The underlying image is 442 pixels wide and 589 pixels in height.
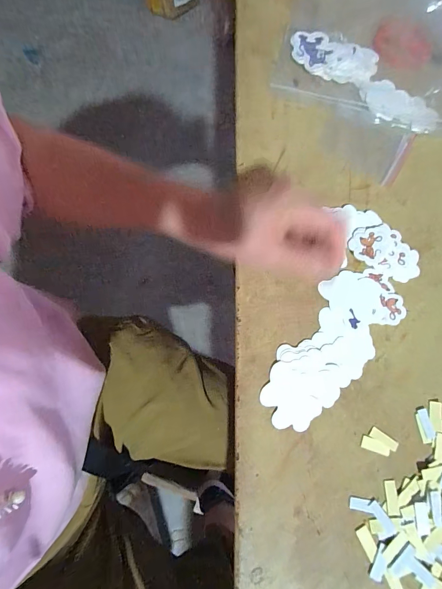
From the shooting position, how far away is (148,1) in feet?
4.737

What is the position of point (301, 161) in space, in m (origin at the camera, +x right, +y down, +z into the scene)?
(0.096, -0.151, 0.366)

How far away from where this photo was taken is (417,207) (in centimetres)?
35.4

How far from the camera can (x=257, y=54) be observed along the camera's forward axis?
0.417 m

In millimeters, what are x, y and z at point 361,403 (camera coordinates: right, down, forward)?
(141, 110, 289)

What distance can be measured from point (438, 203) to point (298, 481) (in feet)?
1.144

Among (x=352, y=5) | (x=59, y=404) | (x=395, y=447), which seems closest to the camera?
(x=395, y=447)

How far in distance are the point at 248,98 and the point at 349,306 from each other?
11.08 inches

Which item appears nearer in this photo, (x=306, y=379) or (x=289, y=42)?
(x=306, y=379)

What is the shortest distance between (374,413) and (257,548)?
6.34 inches

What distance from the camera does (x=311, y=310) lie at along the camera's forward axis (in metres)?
0.320

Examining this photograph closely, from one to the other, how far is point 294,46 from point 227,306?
0.745 metres

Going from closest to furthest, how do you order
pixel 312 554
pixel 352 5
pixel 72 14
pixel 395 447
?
pixel 312 554
pixel 395 447
pixel 352 5
pixel 72 14

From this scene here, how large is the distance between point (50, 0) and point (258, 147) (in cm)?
167.5

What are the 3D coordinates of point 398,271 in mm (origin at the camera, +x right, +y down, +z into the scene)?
(196, -23, 325)

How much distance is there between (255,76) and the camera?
0.406 metres

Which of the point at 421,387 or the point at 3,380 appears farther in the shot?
the point at 421,387

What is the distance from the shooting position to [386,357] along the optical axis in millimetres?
303

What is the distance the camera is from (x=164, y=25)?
1.455m

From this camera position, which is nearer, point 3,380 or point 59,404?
point 3,380

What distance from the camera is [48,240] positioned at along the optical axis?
1.122 m

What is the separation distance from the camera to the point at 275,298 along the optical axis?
1.061ft

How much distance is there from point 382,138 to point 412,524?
1.373 feet
